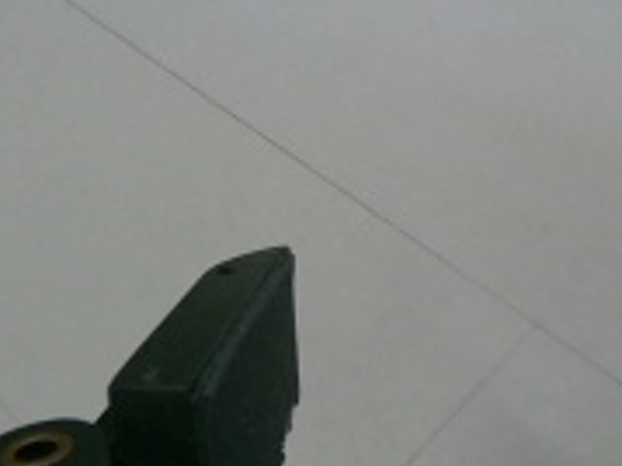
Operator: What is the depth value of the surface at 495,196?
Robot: 18.5 centimetres.
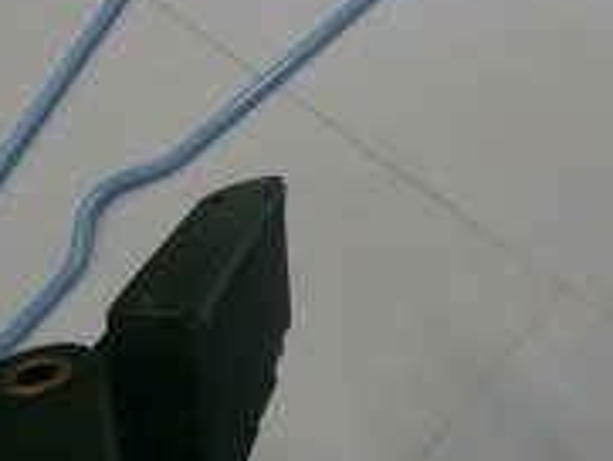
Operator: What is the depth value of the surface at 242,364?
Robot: 8.3 centimetres.
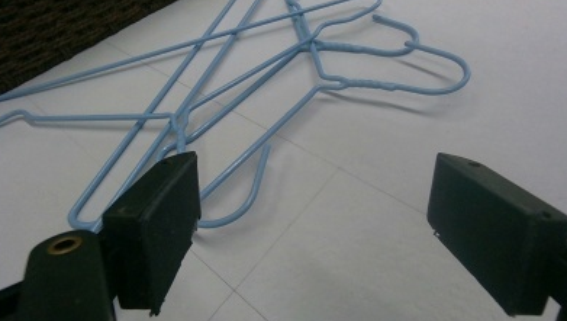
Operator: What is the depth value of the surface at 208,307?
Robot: 15.3 centimetres.
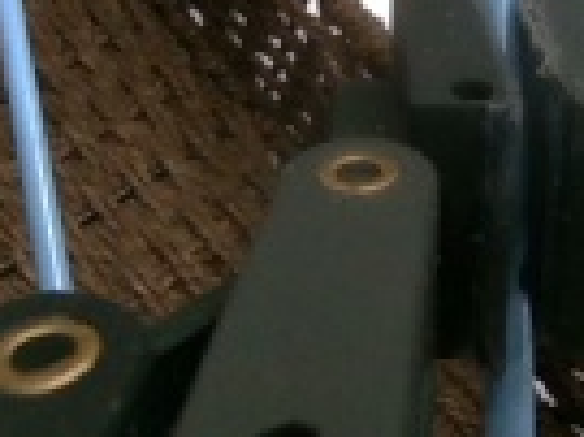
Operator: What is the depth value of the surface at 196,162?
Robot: 28.0 centimetres.
